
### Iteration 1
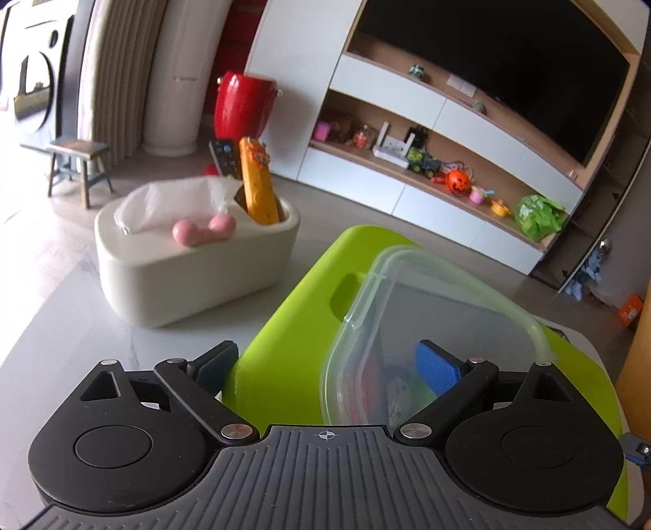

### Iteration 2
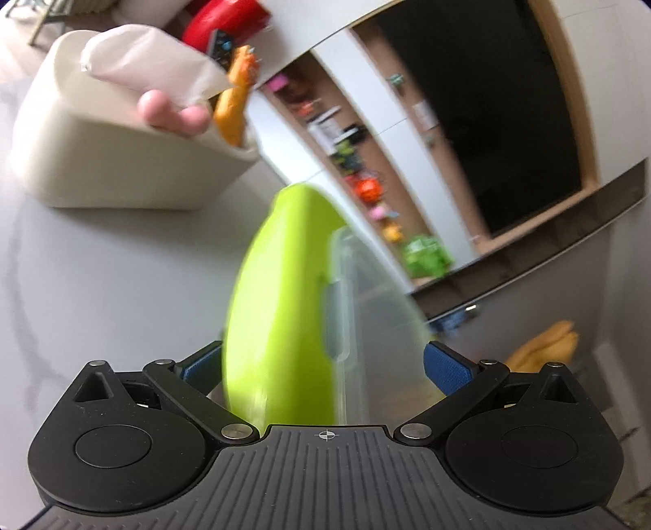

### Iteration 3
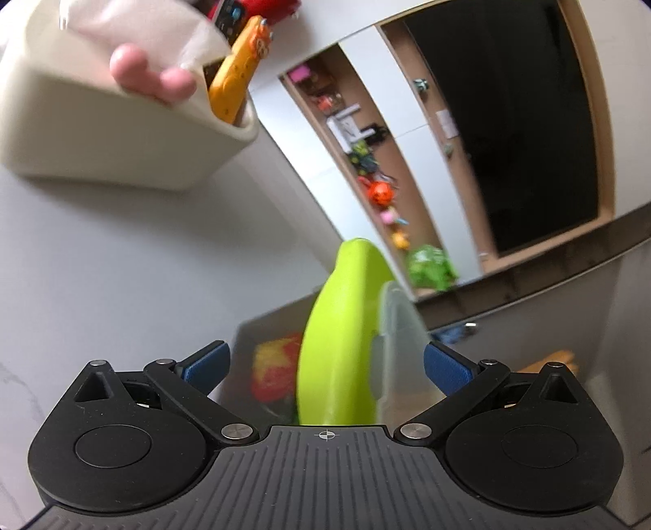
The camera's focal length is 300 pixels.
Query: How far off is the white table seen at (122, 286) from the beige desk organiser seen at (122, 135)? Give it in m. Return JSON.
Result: {"answer_m": 0.10}
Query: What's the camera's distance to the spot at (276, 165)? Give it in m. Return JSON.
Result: {"answer_m": 1.41}
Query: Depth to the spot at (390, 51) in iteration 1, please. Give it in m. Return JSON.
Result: {"answer_m": 1.30}
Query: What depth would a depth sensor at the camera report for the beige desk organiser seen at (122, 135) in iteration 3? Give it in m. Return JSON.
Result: {"answer_m": 0.15}
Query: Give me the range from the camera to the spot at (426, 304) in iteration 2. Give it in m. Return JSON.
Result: {"answer_m": 2.49}
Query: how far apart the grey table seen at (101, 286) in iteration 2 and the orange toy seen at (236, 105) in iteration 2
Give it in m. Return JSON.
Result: {"answer_m": 0.22}
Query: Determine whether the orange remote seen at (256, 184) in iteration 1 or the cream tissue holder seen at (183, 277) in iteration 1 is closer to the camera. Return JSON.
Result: {"answer": "cream tissue holder"}
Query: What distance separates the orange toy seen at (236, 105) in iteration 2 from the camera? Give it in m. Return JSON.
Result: {"answer_m": 0.28}
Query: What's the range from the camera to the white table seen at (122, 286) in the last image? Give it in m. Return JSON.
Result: {"answer_m": 0.18}
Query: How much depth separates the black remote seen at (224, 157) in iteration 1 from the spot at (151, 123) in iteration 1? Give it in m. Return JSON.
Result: {"answer_m": 0.92}
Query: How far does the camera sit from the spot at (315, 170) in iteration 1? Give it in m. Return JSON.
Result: {"answer_m": 1.60}
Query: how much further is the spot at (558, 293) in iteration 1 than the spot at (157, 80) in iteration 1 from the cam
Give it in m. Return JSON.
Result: {"answer_m": 0.73}
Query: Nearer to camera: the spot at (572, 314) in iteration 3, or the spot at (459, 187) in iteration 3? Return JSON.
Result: {"answer": "spot at (459, 187) in iteration 3"}
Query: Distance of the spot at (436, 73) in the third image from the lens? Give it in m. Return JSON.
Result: {"answer_m": 1.26}
